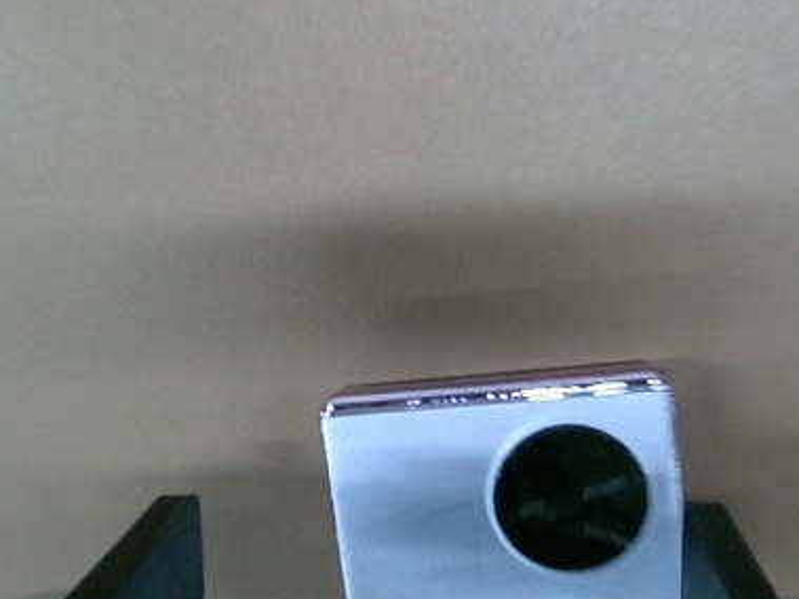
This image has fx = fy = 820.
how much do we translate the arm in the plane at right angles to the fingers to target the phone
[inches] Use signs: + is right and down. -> 0.5, -0.2
